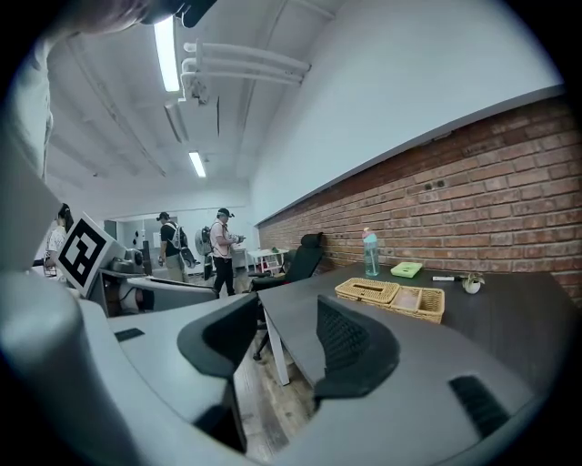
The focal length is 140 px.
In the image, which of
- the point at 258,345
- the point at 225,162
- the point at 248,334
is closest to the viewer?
the point at 248,334

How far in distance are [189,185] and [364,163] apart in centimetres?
517.3

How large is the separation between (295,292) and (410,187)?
34.64 inches

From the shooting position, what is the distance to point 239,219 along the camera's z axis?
4.550 metres

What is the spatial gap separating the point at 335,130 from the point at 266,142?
206.2cm

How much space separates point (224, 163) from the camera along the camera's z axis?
11.511ft

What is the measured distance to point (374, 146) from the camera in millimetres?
672

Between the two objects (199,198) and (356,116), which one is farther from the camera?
(199,198)

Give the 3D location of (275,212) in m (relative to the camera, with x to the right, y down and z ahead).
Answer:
(-0.250, -0.293, 2.419)

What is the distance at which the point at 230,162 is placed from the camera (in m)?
3.534

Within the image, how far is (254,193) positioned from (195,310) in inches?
169.20

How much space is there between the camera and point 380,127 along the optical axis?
601mm

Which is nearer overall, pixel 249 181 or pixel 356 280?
pixel 356 280

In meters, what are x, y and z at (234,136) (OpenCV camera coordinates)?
(-1.204, -2.005, 2.513)

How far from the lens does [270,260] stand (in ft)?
7.624

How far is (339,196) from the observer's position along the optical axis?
3.869 feet

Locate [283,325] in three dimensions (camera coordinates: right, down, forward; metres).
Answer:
(-0.023, 0.325, 0.407)

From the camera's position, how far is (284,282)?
1018mm

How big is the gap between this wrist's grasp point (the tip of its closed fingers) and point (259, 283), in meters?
0.943

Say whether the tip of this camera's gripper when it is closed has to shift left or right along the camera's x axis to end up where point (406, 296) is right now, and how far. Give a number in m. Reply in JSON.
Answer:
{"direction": "right", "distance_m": 0.336}

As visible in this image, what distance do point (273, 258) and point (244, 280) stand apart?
142.9 cm

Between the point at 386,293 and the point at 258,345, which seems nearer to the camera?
the point at 386,293

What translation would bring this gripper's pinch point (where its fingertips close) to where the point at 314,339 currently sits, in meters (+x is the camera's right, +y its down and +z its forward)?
(0.075, 0.257, 0.217)

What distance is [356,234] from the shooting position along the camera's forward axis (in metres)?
1.057

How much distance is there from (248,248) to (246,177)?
100.64 inches

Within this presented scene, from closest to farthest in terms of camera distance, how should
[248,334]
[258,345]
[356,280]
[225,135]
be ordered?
[248,334] < [356,280] < [258,345] < [225,135]

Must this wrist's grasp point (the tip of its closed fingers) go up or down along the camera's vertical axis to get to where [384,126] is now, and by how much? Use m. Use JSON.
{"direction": "up", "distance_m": 0.631}
